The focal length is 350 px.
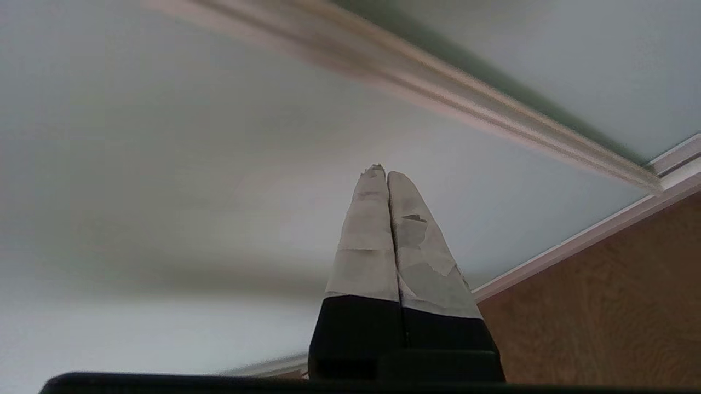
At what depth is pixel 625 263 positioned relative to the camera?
1.962 ft

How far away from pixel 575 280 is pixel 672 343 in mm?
156

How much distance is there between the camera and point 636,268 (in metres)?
0.59

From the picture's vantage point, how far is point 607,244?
2.062ft

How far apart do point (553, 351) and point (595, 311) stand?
10.9 cm

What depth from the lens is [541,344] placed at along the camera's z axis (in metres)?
0.67

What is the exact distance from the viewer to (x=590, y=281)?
634mm

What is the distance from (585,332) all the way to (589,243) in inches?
6.34

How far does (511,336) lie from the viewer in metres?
0.72

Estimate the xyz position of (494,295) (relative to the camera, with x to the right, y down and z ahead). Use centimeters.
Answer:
(31.7, 21.7, 77.8)

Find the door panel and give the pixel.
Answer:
(191, 137)

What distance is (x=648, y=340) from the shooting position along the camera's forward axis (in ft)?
1.84

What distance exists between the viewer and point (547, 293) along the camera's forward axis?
2.249ft

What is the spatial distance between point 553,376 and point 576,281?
185 millimetres

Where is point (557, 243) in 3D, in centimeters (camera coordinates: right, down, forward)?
(38.1, 8.4, 64.9)
